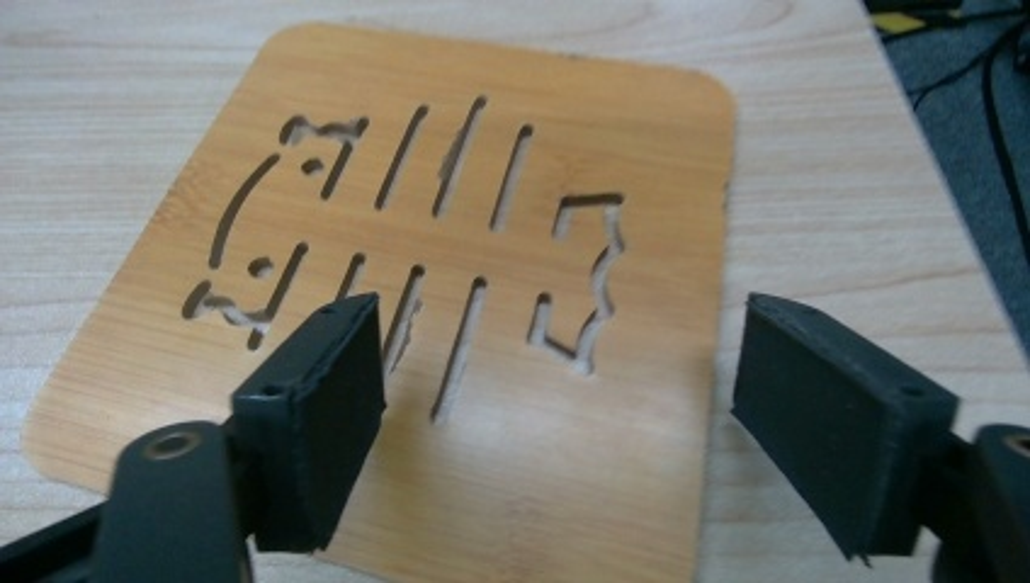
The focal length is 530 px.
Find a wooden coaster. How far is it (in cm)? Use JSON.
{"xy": [484, 180], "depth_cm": 13.6}
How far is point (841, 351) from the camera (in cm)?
7.2
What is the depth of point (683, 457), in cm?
10.4
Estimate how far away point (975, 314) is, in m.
0.11
